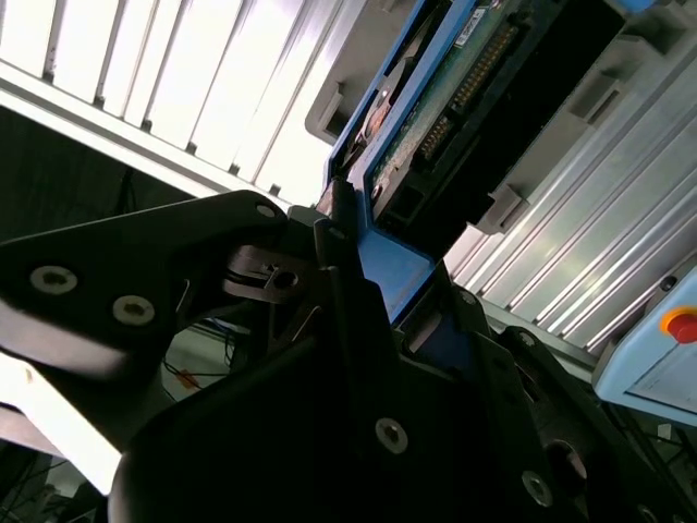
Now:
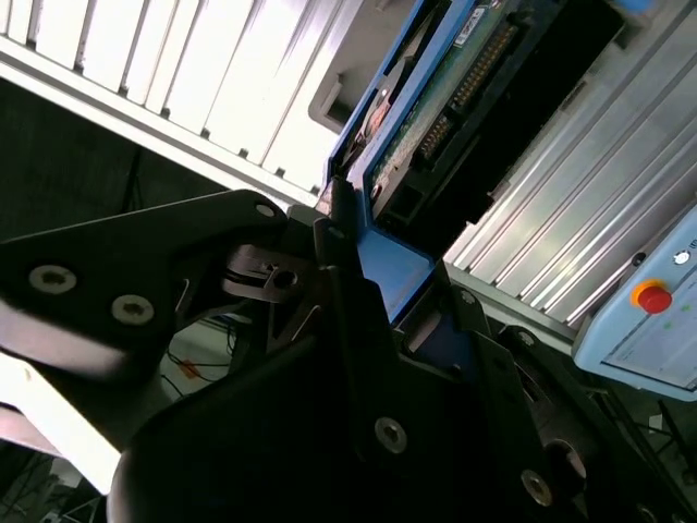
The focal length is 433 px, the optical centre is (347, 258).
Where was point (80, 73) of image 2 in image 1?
[49, 82]
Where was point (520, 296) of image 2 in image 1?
[536, 321]
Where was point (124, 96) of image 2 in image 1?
[100, 107]
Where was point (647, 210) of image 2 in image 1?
[678, 230]
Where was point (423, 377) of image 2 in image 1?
on the gripper
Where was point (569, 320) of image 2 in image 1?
[589, 346]
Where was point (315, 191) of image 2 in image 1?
hidden
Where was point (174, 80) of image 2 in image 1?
[156, 89]
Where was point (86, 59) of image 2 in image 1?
[57, 66]
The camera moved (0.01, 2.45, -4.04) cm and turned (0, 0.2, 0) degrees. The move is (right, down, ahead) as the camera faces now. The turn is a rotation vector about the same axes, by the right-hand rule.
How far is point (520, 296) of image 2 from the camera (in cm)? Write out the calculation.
Same point in image 1: (536, 321)
Lens distortion: small
With the camera's turn undone = (536, 321) rotated by (0, -0.2, 0) degrees = (534, 321)
Shift in y = 321 - 296 = 25 px
Pixels from centre = 321 - 258 = 63 px
Depth = (focal length * move down - pixels from centre * move ahead) / shift = (433 * 2.45 - 63 * (-4.04)) / 25 = (1060.85 - (-254.52)) / 25 = 1315.37 / 25 = 52.6 cm
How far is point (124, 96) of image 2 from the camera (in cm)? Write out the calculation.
Same point in image 1: (100, 107)
Lens distortion: small
With the camera's turn undone = (100, 107) rotated by (0, -0.2, 0) degrees = (98, 107)
Shift in x = 98 - 124 = -26 px
Pixels from centre = 98 - 347 = -249 px
Depth = (focal length * move right - pixels from centre * move ahead) / shift = (433 * 0.01 - (-249) * (-4.04)) / (-26) = (4.33 - 1005.96) / (-26) = -1001.63 / (-26) = 38.5 cm
